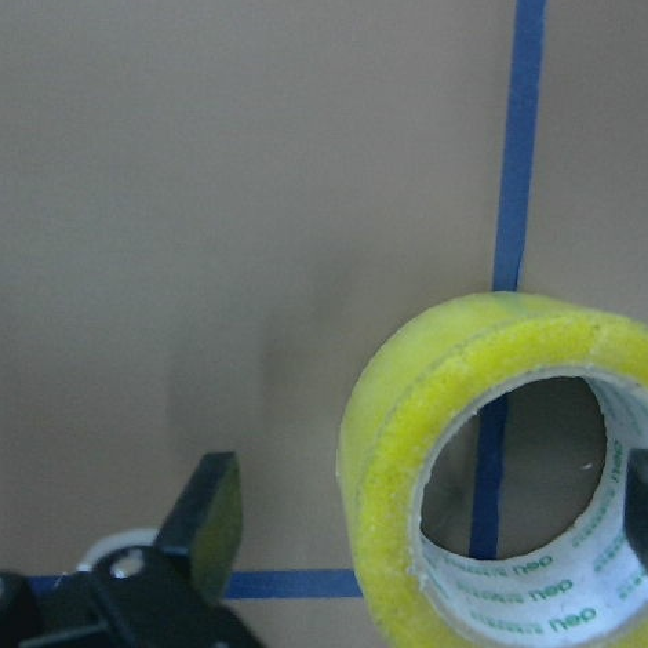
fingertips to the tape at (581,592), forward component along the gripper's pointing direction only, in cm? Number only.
3.0

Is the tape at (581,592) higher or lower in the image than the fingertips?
lower

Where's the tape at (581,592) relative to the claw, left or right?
right

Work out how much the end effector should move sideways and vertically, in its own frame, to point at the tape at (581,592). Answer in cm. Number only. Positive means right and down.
[4.8, 5.4]

